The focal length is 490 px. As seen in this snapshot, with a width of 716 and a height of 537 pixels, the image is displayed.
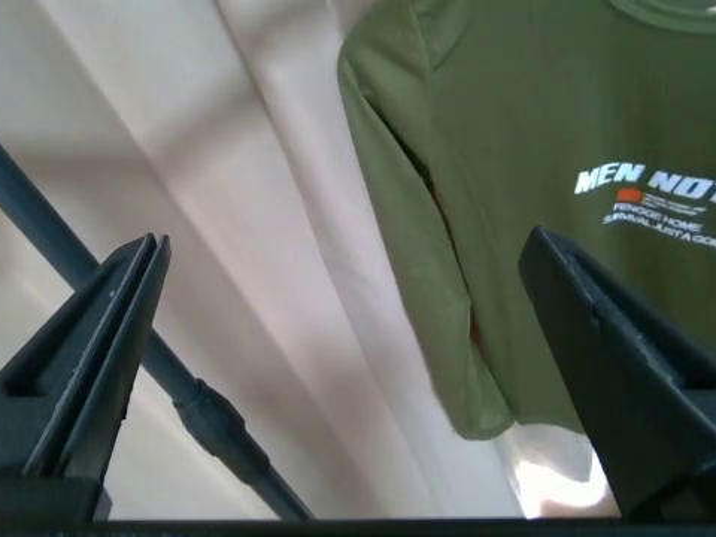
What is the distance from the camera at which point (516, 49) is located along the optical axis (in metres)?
0.336

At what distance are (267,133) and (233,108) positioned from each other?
36 mm

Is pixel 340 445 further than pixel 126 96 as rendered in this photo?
Yes

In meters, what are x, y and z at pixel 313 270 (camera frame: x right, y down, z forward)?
(-0.048, 0.002, 0.507)

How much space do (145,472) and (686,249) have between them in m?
0.542

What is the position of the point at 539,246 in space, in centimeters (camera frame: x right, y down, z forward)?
(5.0, -0.6, 14.2)

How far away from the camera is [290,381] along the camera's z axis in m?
0.575

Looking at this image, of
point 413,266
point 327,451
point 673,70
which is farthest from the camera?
point 327,451

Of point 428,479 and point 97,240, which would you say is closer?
point 97,240

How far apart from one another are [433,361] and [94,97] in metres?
0.416

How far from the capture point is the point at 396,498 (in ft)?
2.543

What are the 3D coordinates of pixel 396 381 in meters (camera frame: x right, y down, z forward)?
(0.044, 0.137, 0.598)

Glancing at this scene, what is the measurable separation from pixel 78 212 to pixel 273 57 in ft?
0.623

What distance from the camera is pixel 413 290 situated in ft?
1.594

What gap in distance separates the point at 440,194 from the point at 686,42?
18.6 centimetres

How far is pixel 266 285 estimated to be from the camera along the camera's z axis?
1.649 feet

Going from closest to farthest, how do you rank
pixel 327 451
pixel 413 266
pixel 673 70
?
pixel 673 70 → pixel 413 266 → pixel 327 451

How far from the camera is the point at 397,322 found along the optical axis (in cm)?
53.4

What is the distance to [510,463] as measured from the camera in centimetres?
83.5

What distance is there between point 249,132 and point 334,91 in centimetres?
8.5

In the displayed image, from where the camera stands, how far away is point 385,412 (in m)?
0.647

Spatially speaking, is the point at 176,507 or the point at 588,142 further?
the point at 176,507

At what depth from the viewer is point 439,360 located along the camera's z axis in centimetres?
53.7
